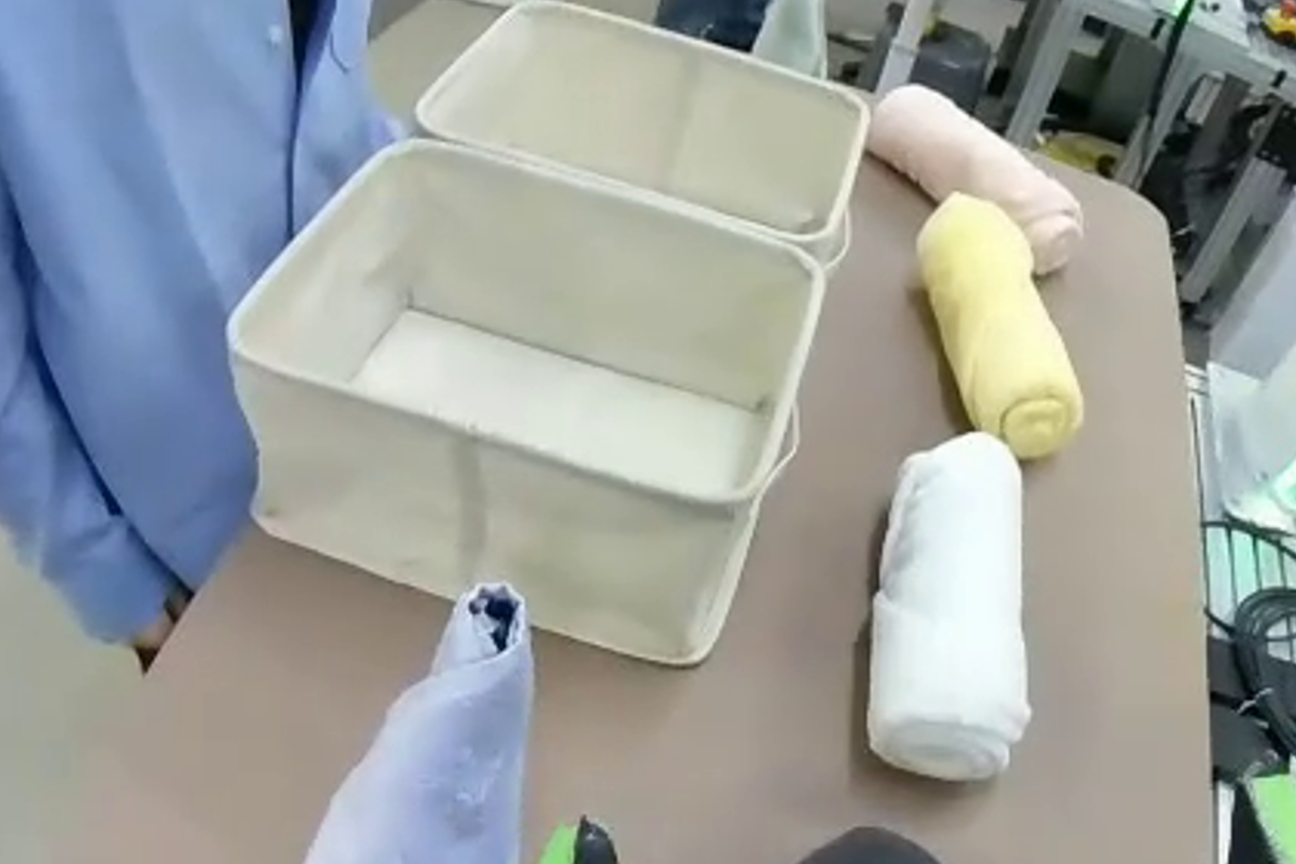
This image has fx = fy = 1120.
<question>Let me know whether the white roll near column 945, row 695 exceeds 40 millimetres in width.</question>
<answer>yes</answer>
<question>How far is the white roll near column 945, row 695 from me, looking through this camera? No need to be exact. Spell it out.</question>
<answer>five hundred fifty-seven millimetres</answer>
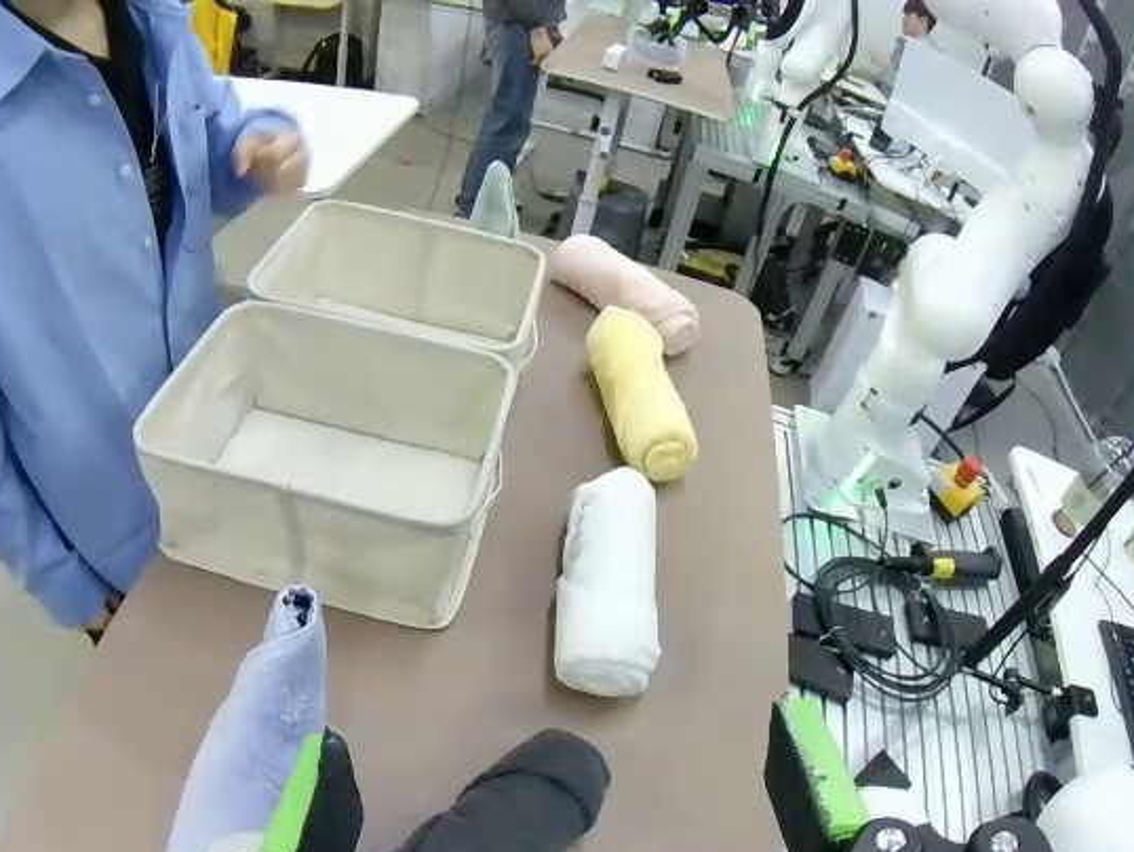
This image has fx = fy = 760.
<question>How far is the white roll near column 605, row 637 from me, looking through this camera? No need to be exact. Spell it out.</question>
<answer>five hundred eighty-seven millimetres</answer>
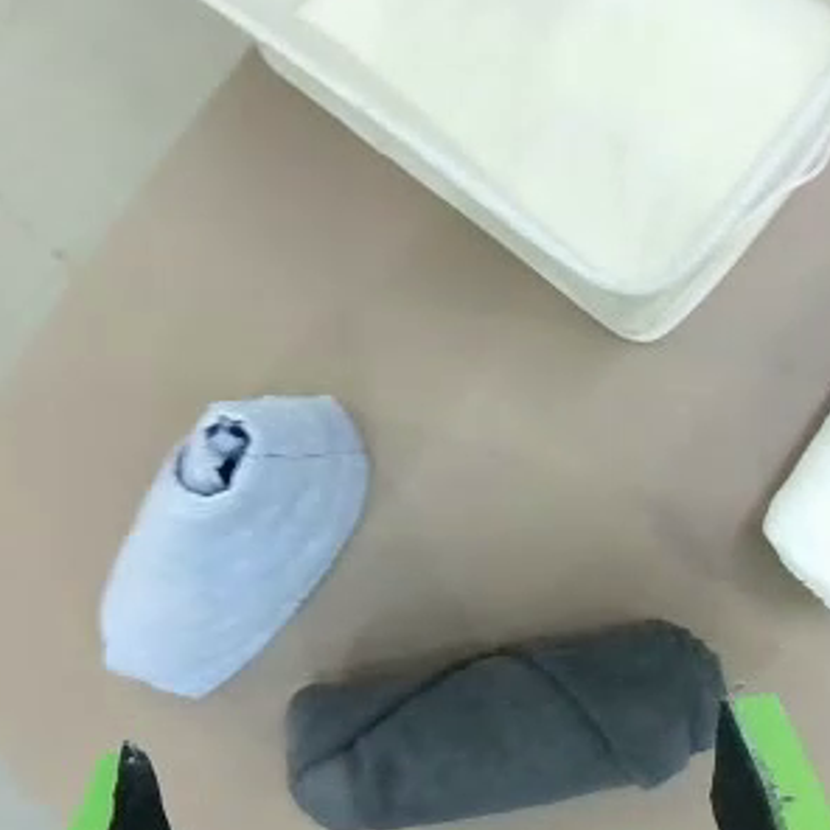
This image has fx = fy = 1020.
<question>How far is the dark grey towel from me, looking through this camera? No need to be exact. Spell it out.</question>
<answer>four hundred thirty-eight millimetres</answer>
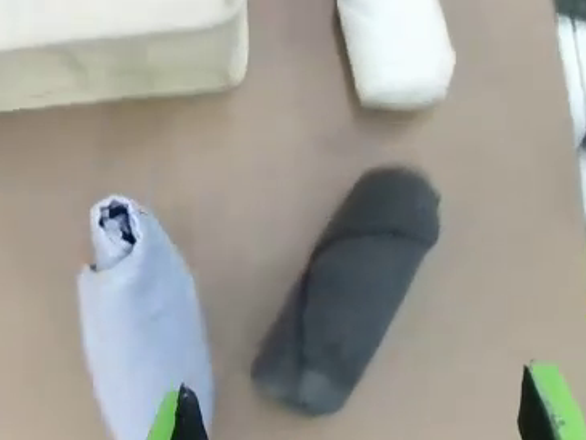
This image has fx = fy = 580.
<question>How far is the dark grey towel from me, looking through this camera? No need to be exact. Spell it out.</question>
<answer>four hundred eighteen millimetres</answer>
